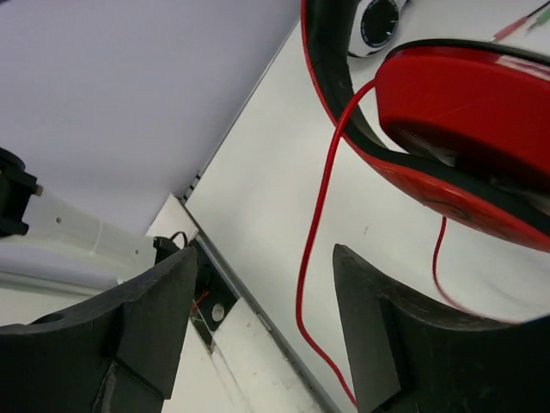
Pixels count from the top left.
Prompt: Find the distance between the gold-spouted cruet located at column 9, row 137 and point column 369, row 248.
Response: not in frame

